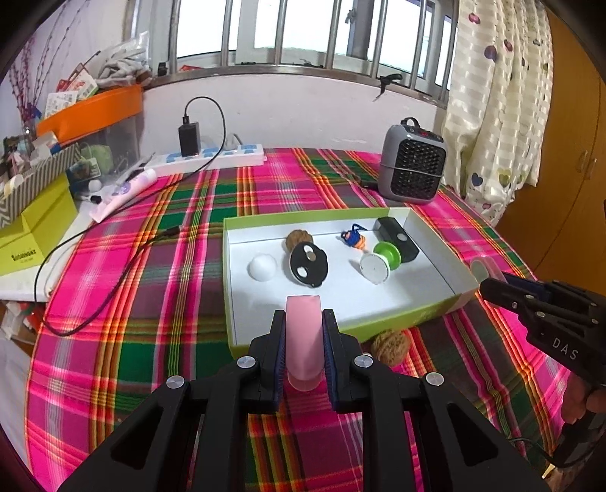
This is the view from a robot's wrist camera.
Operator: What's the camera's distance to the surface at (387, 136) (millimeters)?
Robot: It's about 315 mm away.
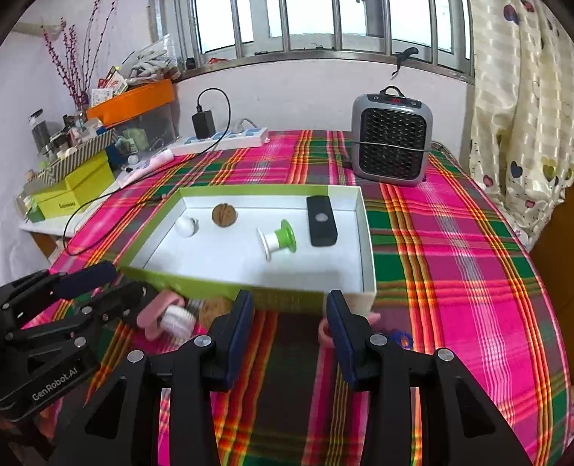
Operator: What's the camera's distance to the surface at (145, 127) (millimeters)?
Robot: It's about 515 mm away.
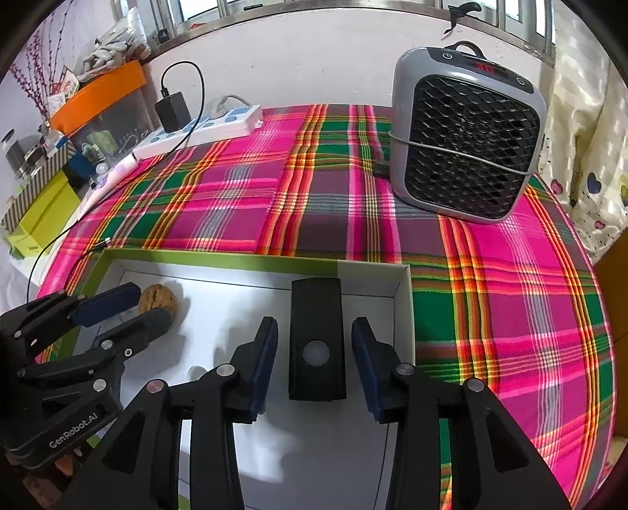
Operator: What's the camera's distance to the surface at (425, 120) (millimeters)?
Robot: It's about 122 mm away.
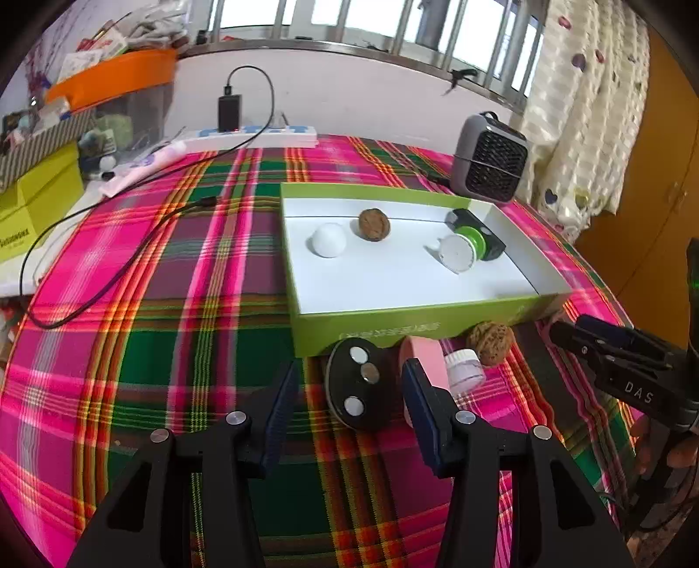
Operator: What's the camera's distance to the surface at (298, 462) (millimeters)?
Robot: It's about 105 mm away.
